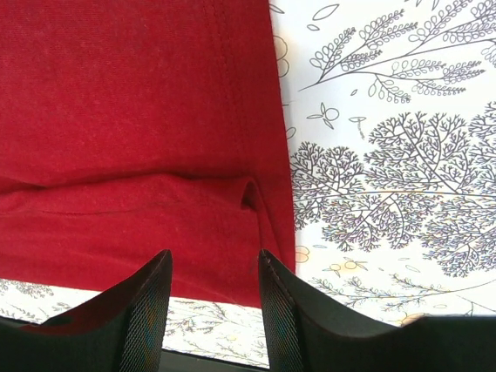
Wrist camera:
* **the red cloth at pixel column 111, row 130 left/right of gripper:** left
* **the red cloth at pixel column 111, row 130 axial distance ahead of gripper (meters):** 0.06
